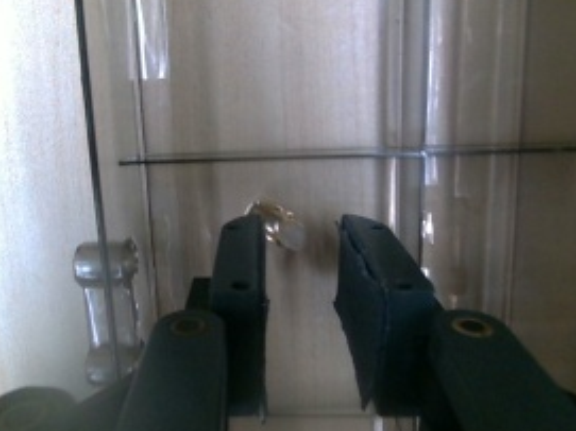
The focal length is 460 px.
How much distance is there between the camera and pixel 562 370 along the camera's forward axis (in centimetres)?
12.6

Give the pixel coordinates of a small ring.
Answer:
[275,223]

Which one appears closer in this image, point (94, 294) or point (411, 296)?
point (411, 296)

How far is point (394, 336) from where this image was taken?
73 millimetres

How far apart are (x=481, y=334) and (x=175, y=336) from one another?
4.5 cm

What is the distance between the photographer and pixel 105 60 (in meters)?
0.111

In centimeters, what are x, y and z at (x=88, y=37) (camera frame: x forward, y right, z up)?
(11.0, -4.9, 4.4)

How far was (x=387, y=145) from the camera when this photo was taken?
0.379 feet

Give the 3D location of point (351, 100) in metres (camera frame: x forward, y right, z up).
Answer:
(0.114, 0.015, 0.028)

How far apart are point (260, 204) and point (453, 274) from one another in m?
0.053

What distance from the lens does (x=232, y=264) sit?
7.9 centimetres

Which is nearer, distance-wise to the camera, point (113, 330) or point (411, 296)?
point (411, 296)

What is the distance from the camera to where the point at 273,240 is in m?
0.119

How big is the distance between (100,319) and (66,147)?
0.047 m

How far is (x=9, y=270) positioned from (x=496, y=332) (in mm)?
117

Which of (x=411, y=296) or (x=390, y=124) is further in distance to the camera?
(x=390, y=124)

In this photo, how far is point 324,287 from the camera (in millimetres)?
122

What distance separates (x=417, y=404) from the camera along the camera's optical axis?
7.4cm
